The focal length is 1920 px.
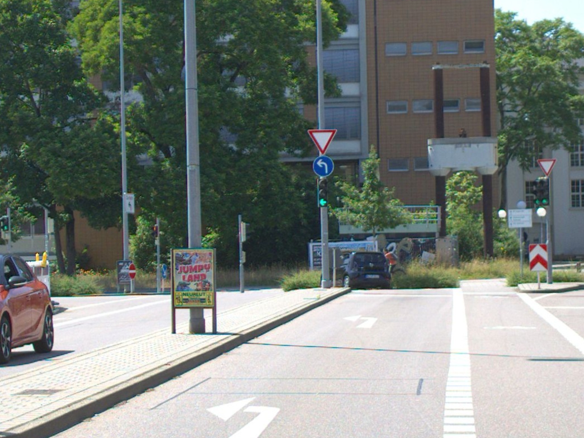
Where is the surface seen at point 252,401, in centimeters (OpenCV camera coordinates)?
(-38, 173, 1830)

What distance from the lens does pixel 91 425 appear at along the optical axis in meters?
15.8

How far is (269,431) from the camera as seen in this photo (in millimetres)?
15416

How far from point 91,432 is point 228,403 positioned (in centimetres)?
295

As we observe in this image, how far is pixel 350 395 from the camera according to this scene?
1896 centimetres

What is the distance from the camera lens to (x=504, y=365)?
2360 centimetres

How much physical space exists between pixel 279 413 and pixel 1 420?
2.97 metres

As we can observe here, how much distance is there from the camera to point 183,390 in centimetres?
1949

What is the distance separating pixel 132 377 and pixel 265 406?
230cm

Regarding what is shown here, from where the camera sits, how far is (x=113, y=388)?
18.1 m

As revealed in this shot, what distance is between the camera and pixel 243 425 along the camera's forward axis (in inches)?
628

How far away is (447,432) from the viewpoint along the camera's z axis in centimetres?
1541

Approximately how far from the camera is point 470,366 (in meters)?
23.5

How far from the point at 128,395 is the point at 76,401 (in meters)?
0.94

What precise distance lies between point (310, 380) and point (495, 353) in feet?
18.8

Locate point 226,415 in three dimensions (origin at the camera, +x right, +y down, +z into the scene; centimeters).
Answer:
(-58, 171, 1680)

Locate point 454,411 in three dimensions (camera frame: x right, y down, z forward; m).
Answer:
(1.45, 1.71, 17.07)

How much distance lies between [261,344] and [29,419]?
12.6 metres
